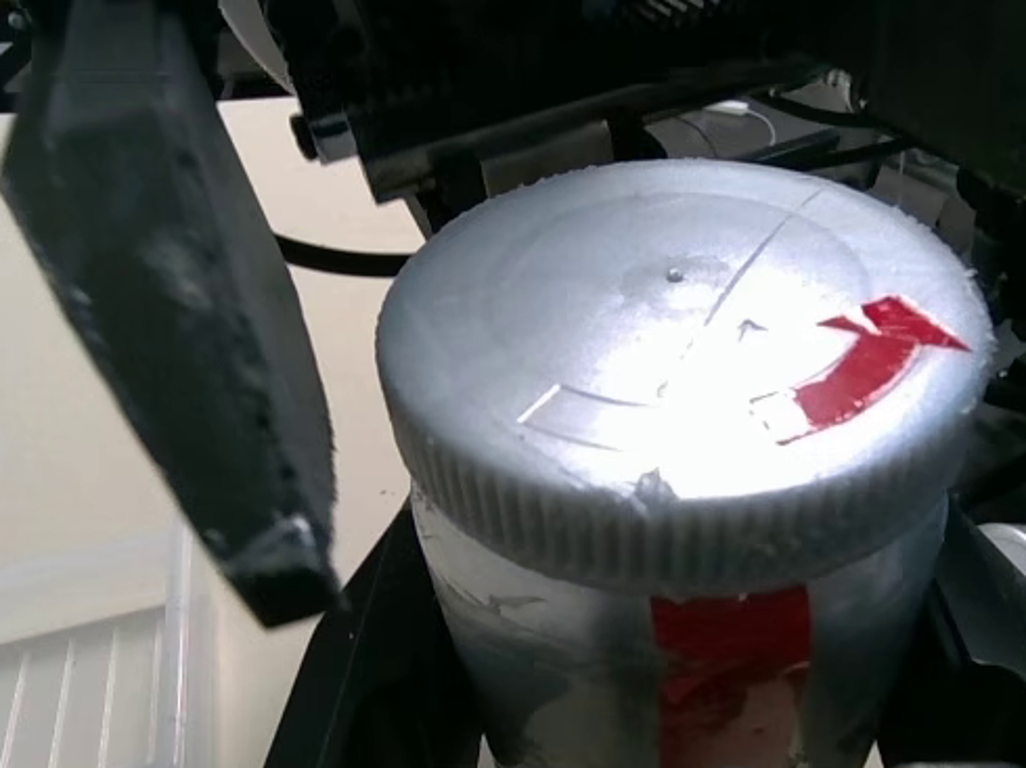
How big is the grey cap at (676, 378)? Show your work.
Actual size ≈ 5.5 cm
Endpoints: (382, 378), (983, 378)
Apparent size = 983 - 382 = 601 px
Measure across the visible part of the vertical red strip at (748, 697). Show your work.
Actual size ≈ 1.4 cm
Endpoints: (660, 702), (800, 695)
Apparent size = √((800 - 660)² + (702 - 695)²) = 140 px
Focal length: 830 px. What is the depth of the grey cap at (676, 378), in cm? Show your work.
Distance from the camera = focal length · actual size / apparent size = 830 · 5.5 / 601 = 7.6 cm
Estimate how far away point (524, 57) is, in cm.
11.8
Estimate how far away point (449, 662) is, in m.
0.10
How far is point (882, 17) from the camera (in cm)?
10.6
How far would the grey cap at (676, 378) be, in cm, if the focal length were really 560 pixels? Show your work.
Distance from the camera = focal length · actual size / apparent size = 560 · 5.5 / 601 = 5.1 cm
